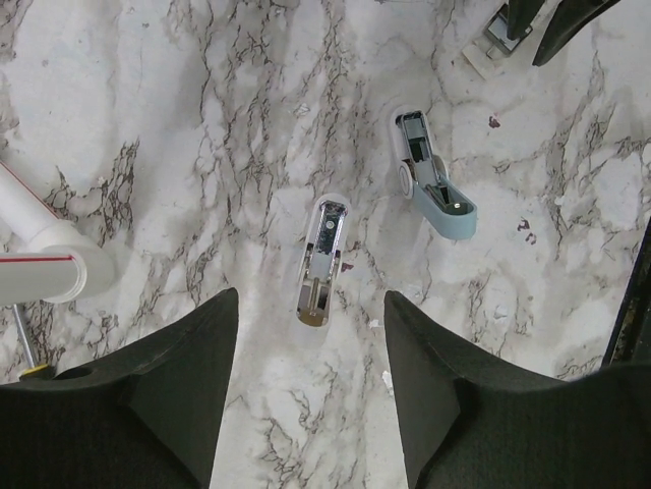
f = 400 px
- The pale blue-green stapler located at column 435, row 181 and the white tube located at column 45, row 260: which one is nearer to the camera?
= white tube
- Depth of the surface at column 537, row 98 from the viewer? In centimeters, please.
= 29.6
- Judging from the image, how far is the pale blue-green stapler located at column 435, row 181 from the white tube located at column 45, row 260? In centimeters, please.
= 23.4
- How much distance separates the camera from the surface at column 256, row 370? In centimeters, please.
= 28.3
